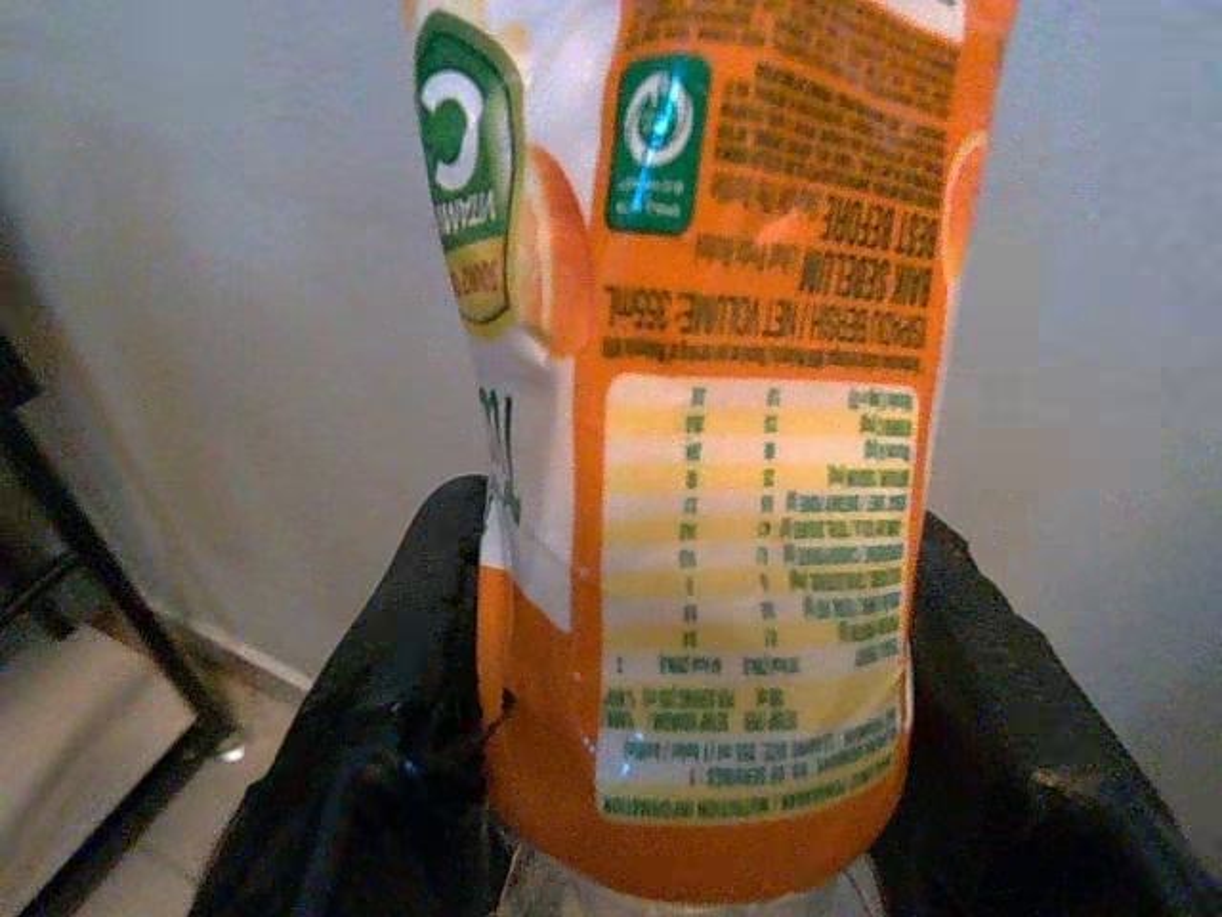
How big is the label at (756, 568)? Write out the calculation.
True span ≈ 3.3 cm
Edges: (747, 818), (764, 381)
Apparent span = √((764 − 747)² + (818 − 381)²) = 437 px
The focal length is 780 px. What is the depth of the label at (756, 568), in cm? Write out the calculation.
Distance from the camera = focal length × true span / apparent span = 780 × 3.3 / 437 = 5.9 cm
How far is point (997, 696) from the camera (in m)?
0.061
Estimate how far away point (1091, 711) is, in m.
0.060
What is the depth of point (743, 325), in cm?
5.7
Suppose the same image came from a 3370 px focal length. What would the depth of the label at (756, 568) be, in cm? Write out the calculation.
Distance from the camera = focal length × true span / apparent span = 3370 × 3.3 / 437 = 25.4 cm
